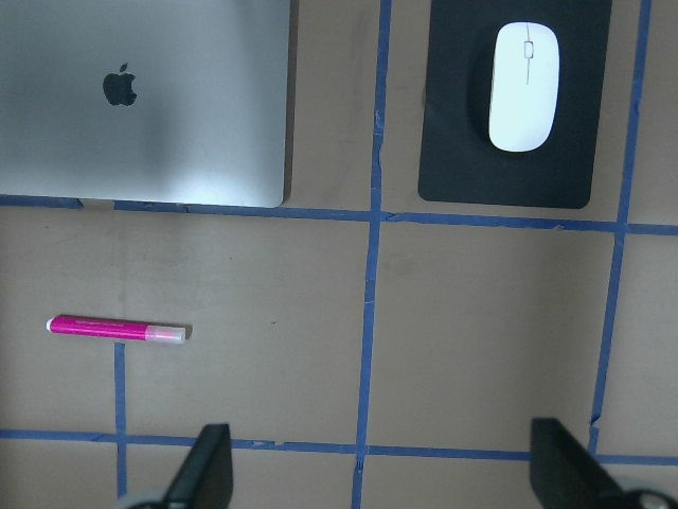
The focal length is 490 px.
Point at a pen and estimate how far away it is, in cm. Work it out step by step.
Location: (118, 330)
Edge pixels: (47, 323), (189, 335)
Size in the image = sqrt((189 - 47)^2 + (335 - 323)^2) = 143 px
Real size ≈ 13.8 cm
Depth = focal length * real size / size in the image = 490 * 13.8 / 143 = 47.3 cm
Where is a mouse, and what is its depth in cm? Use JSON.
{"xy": [524, 86], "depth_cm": 43.7}
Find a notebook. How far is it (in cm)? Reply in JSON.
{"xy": [160, 139], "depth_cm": 45.7}
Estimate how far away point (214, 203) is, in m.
0.465
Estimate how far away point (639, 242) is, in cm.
47.9
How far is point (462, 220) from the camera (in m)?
0.475
